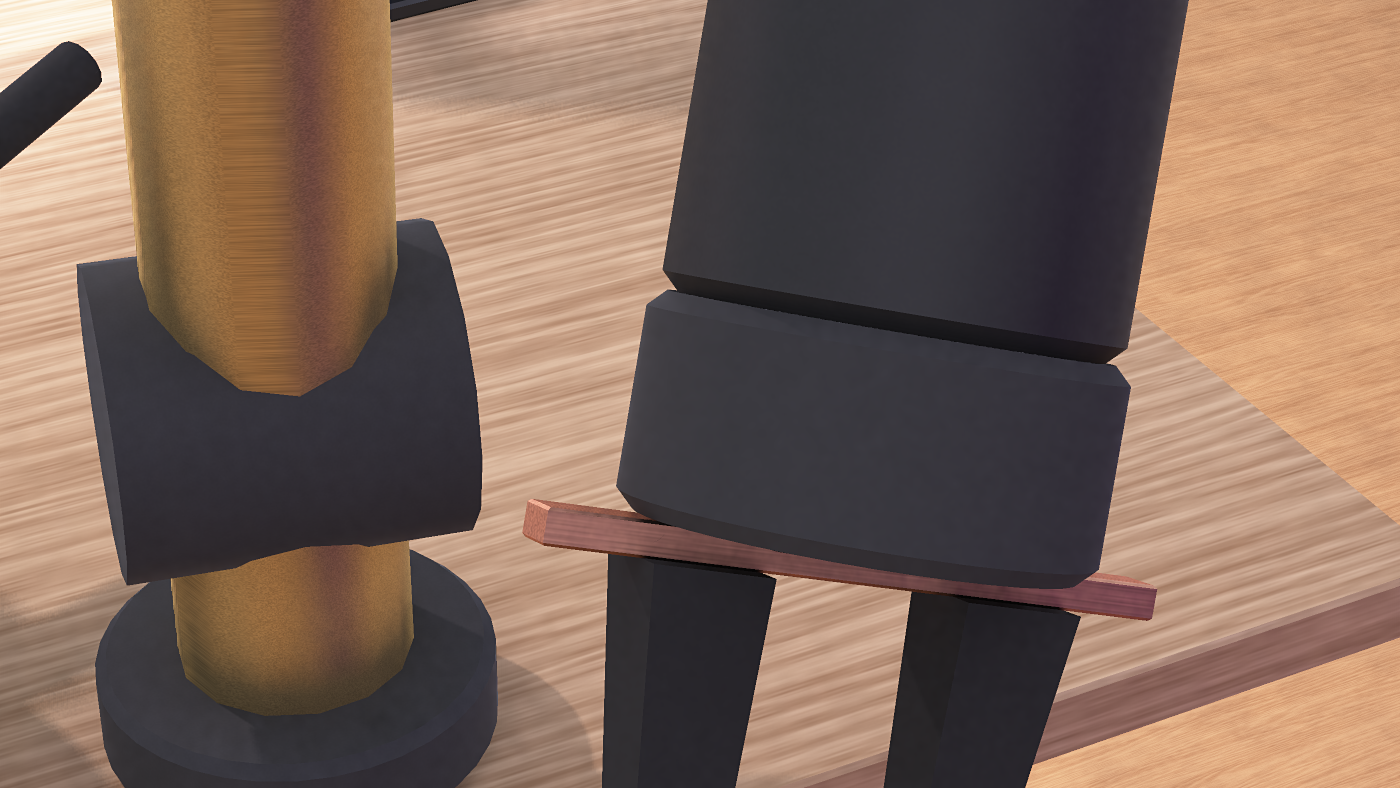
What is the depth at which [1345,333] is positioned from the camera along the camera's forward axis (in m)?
2.80

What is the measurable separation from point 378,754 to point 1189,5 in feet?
8.50

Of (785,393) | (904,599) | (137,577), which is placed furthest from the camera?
(904,599)

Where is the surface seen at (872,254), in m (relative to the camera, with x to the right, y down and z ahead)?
(0.025, -0.021, 0.433)

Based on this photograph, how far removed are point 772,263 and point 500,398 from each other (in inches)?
30.00

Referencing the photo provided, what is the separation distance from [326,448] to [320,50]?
0.14 meters

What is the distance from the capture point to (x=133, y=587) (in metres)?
1.09

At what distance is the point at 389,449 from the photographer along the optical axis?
91.1cm

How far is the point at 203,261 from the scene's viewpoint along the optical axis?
870mm

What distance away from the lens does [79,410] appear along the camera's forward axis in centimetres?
118.4

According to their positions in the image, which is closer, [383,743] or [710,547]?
[710,547]

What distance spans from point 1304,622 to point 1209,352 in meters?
1.71

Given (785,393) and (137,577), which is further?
(137,577)

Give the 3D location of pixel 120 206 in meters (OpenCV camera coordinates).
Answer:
(-0.260, -0.084, 1.322)

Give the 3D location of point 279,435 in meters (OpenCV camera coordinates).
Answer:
(-0.129, 0.013, 0.900)

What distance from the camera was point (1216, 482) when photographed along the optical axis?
1.15 metres

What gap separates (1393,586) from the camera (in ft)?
3.60

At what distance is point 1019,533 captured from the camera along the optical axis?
43.9cm

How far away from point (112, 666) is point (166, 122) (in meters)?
0.23

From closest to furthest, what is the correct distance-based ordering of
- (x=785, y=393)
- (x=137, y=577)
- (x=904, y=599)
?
(x=785, y=393)
(x=137, y=577)
(x=904, y=599)

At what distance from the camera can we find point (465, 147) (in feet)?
4.50

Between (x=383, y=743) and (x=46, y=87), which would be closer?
(x=383, y=743)

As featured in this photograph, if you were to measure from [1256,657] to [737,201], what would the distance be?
67.9 cm
